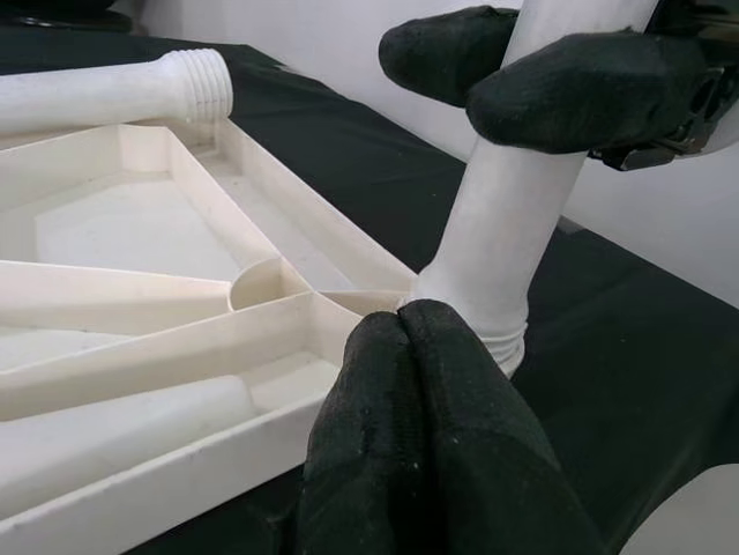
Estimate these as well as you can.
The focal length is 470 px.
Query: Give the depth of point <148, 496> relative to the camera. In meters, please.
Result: 0.138 m
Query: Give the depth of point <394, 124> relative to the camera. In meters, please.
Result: 0.595 m
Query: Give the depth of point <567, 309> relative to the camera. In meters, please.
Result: 0.318 m
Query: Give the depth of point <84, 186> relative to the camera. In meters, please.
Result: 0.309 m
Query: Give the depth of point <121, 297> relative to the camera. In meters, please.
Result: 0.211 m
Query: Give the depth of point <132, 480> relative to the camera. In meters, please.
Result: 0.132 m
